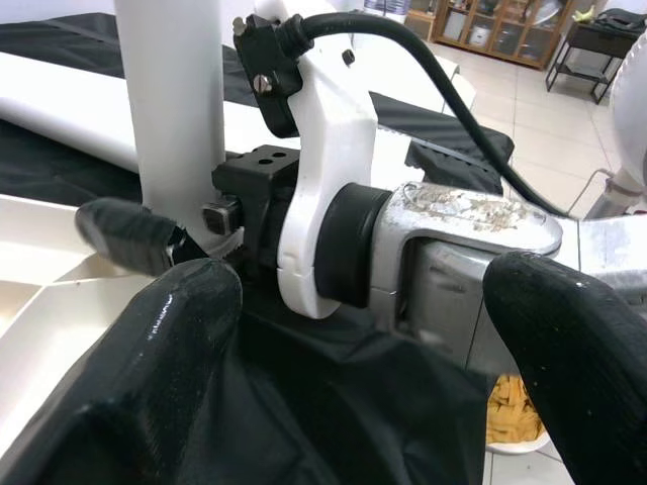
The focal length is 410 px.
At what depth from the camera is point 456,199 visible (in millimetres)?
141

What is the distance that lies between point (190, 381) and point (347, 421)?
0.358 ft

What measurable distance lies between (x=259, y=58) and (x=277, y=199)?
50mm

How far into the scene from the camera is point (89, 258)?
172 mm

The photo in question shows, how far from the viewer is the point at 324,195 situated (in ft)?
0.479

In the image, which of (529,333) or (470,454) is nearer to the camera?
(529,333)

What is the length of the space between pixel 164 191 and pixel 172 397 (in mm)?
144

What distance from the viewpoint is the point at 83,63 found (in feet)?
1.322

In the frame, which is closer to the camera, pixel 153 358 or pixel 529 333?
pixel 153 358

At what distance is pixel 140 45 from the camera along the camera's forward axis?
158mm

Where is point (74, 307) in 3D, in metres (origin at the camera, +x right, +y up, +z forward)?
(-0.099, -0.026, 0.157)

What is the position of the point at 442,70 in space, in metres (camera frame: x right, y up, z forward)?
(0.042, 0.063, 0.150)

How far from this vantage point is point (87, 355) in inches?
2.52

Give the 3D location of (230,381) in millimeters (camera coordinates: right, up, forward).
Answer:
(-40, -58, 168)

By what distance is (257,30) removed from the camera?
0.136 m

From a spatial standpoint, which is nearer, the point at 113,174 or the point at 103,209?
the point at 103,209

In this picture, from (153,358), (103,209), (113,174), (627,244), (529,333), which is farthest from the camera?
(113,174)

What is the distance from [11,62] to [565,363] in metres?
0.421

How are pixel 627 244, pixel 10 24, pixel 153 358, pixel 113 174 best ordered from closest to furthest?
pixel 153 358
pixel 627 244
pixel 113 174
pixel 10 24

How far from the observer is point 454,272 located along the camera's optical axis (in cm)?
12.9

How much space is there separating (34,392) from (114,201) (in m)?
0.073

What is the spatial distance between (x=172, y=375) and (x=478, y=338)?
0.098m

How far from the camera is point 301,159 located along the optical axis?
14.7 centimetres
